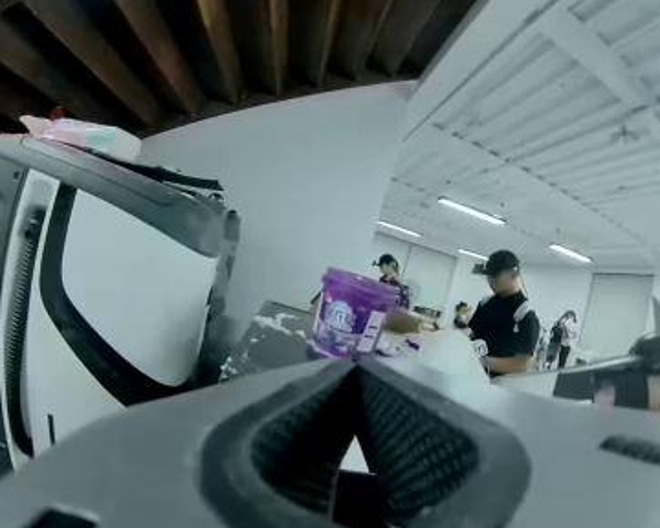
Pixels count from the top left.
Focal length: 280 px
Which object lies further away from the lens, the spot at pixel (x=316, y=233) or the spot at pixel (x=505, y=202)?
The spot at pixel (x=505, y=202)
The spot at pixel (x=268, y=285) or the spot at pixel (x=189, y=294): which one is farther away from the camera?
The spot at pixel (x=268, y=285)
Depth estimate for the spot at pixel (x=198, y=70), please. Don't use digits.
Four feet
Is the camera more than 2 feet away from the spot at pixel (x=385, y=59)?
Yes
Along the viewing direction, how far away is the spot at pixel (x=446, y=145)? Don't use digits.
Nine feet
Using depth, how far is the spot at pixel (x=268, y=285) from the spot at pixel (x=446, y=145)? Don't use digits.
Eight feet
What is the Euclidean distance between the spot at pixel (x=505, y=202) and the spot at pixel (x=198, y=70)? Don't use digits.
Thirteen feet
